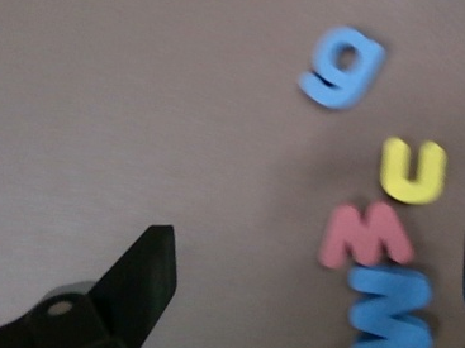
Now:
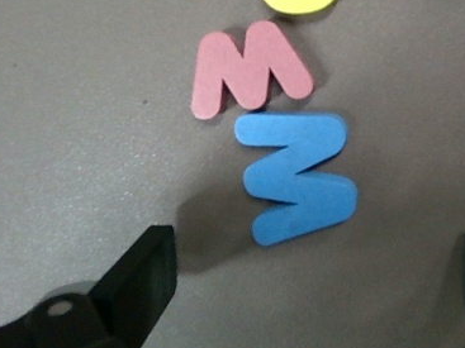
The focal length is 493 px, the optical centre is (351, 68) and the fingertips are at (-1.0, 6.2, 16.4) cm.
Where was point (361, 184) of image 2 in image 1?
[437, 332]
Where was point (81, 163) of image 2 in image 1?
[224, 281]
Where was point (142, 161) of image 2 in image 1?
[272, 286]
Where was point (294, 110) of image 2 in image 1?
[394, 270]
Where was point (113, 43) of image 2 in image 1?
[265, 197]
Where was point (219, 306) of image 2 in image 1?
out of view
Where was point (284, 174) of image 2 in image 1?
[381, 315]
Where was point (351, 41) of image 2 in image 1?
[443, 225]
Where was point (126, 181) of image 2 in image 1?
[256, 299]
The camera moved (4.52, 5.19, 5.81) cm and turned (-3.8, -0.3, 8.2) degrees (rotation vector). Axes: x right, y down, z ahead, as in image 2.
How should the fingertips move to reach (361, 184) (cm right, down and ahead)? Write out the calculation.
Match in image 1: (437, 332)
Lens distortion: small
Without the rotation = (437, 332) rotated by (3.8, 0.3, -8.2) degrees = (470, 277)
Parallax in x = 470 − 361 = 109 px
Pixels from centre = 470 − 351 = 119 px
Depth = (focal length × move right − pixels from centre × move ahead) / parallax = (493 × 4.52 − 119 × 5.81) / 109 = (2228.36 − 691.39) / 109 = 1536.97 / 109 = 14.1 cm
Right of the camera = (x − centre x) × depth / focal length = (361 − 351) × 14.1 / 493 = 0.3 cm
Down from the camera = (y − centre y) × depth / focal length = (184 − 68) × 14.1 / 493 = 3.3 cm
From the fingertips = (right, down, depth) − fingertips = (0.3, 3.3, 14.1) − (-1.0, 6.2, 16.4) = (1.3, -2.9, -2.3) cm
Would the fingertips close on that exact spot? no
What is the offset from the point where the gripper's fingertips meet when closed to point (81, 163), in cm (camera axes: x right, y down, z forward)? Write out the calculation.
Match in image 1: (224, 281)
Lens distortion: small
Without the rotation = (224, 281) rotated by (3.8, 0.3, -8.2) degrees = (259, 258)
Parallax in x = 259 − 81 = 178 px
Pixels from centre = 259 − 351 = -92 px
Depth = (focal length × move right − pixels from centre × move ahead) / parallax = (493 × 4.52 − (-92) × 5.81) / 178 = (2228.36 − (-534.52)) / 178 = 2762.88 / 178 = 15.5 cm
Right of the camera = (x − centre x) × depth / focal length = (81 − 351) × 15.5 / 493 = -8.5 cm
Down from the camera = (y − centre y) × depth / focal length = (163 − 68) × 15.5 / 493 = 3.0 cm
From the fingertips = (right, down, depth) − fingertips = (-8.5, 3.0, 15.5) − (-1.0, 6.2, 16.4) = (-7.5, -3.2, -0.9) cm
Would the fingertips close on that exact spot? no
